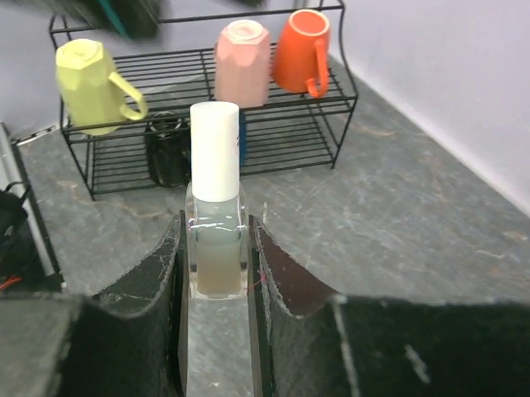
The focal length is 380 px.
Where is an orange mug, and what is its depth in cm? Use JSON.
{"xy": [300, 62], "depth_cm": 55.6}
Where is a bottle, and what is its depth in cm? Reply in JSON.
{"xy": [215, 210], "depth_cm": 12.4}
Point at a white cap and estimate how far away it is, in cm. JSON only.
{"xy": [214, 117], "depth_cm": 11.4}
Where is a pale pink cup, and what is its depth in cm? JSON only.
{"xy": [244, 45], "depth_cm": 49.6}
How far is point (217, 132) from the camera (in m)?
0.115
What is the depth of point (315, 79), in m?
0.575
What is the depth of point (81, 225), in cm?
60.6
